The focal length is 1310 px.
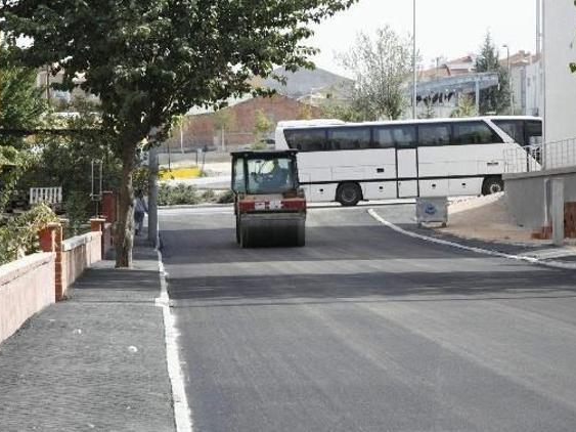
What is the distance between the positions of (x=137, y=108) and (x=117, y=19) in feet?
8.48

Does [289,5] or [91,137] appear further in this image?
[91,137]

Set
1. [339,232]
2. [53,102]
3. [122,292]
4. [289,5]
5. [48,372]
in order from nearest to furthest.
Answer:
[48,372]
[122,292]
[289,5]
[339,232]
[53,102]

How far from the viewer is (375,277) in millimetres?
26226

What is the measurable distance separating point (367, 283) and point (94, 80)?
700 centimetres

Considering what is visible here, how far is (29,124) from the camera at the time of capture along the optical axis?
175 ft

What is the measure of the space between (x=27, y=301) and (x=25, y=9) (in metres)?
11.0

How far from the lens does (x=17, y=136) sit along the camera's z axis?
54.0 m

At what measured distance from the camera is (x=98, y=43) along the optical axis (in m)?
25.7

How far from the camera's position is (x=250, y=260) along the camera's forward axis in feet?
109

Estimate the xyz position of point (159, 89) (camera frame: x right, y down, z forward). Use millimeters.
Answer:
(-2683, -2629, 27217)

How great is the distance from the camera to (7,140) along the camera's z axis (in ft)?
182

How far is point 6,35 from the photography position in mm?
26091

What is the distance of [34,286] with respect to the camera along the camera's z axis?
17549 millimetres

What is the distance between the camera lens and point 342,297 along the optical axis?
21.4 metres

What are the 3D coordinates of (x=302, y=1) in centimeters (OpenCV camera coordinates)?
(29, -434, 2647)

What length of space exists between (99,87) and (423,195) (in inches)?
1325

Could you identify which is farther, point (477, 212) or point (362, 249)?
point (477, 212)

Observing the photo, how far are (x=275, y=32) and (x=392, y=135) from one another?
106 ft

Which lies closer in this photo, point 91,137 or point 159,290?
point 159,290

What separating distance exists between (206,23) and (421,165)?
111ft

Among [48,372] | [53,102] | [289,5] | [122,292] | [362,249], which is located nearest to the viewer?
[48,372]

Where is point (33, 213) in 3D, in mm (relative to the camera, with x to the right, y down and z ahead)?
(-4336, -44, 22272)
